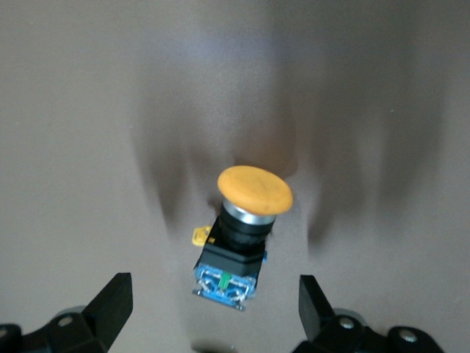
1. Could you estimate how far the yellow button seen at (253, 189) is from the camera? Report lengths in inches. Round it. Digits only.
5
